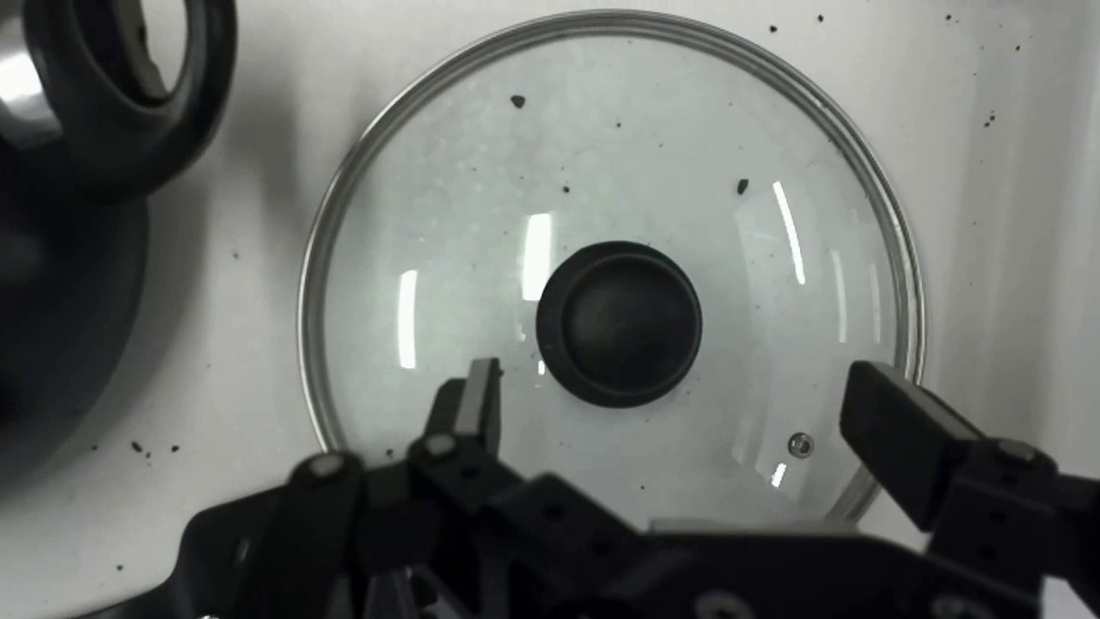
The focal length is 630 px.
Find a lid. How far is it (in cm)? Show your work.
Pixel: (608, 217)
Opposite edges: (327, 195), (921, 333)
Apparent size = √((921 - 327)² + (333 - 195)²) = 610 px
Physical size ≈ 25.1 cm
Distance from the camera = focal length · physical size / apparent size = 630 · 25.1 / 610 = 25.9 cm
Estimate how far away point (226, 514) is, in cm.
25.2
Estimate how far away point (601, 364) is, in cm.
21.6
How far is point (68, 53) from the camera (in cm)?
15.7
